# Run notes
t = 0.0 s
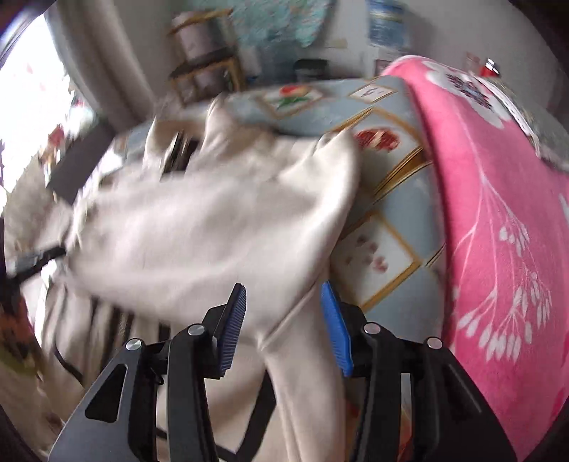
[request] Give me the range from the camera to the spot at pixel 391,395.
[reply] 43 mm
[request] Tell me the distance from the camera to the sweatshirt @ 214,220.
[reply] 192 mm
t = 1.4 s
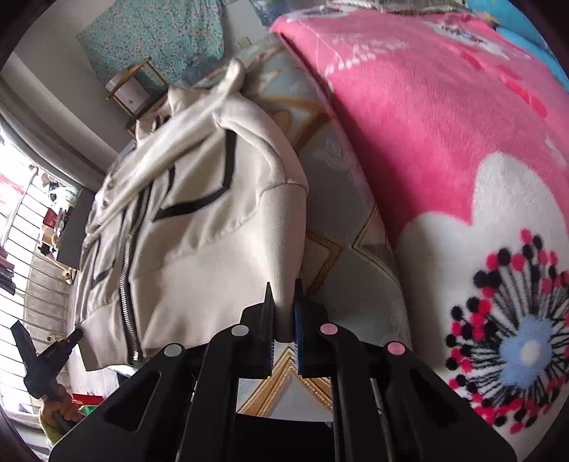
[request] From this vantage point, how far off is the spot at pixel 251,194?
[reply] 180 mm
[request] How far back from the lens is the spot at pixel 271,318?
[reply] 92 mm
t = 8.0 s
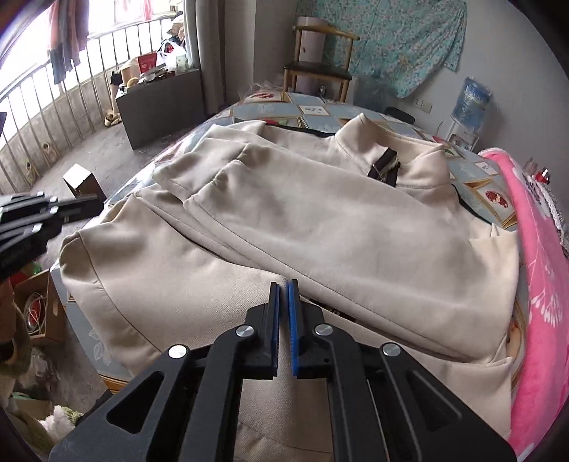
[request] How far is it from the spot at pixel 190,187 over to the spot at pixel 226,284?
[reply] 113 mm
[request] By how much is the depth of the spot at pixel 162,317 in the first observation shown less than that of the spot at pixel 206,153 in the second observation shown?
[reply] 79 mm
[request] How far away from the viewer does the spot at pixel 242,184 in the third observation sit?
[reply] 225 mm
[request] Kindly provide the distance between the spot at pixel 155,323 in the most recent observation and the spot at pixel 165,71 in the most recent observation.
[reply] 1444 mm
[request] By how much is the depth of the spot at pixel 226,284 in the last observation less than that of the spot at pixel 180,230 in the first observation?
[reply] 32 mm
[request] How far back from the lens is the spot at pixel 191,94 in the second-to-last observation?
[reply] 408 mm
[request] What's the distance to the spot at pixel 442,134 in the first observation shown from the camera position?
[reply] 220 mm
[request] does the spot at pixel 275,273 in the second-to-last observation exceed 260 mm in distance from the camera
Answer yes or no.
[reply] no
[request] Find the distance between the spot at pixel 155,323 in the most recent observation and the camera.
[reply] 138 mm
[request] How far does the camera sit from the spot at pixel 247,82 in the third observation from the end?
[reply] 1449 mm
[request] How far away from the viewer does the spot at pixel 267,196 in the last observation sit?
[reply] 228 mm
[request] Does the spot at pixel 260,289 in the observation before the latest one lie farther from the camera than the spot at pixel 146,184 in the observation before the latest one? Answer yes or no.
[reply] no
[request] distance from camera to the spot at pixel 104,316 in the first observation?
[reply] 171 mm
